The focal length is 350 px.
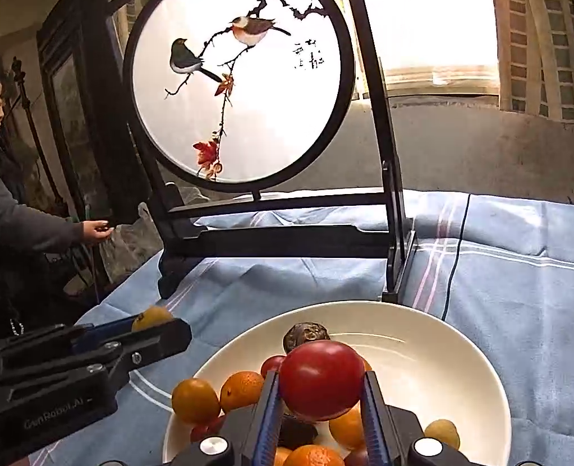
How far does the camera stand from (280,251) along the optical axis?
17.73 inches

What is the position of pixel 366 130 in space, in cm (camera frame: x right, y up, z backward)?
(24.0, 33.0, -104.1)

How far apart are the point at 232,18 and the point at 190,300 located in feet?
1.179

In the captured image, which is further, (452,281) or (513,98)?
(513,98)

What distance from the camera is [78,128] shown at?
1.445 meters

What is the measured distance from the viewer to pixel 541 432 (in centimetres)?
16.8

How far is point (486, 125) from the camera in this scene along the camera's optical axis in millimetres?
836

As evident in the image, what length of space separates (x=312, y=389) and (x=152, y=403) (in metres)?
0.275

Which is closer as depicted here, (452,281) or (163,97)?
(452,281)

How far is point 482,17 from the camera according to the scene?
721 millimetres

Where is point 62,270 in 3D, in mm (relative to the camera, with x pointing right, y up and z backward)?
(-2016, -237, -2614)

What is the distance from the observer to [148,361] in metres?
0.147

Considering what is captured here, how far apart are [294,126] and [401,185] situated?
0.436 feet

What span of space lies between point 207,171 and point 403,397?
35.0 cm

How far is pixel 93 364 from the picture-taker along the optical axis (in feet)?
0.376

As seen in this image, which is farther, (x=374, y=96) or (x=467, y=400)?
(x=374, y=96)

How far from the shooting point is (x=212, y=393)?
24.4 centimetres
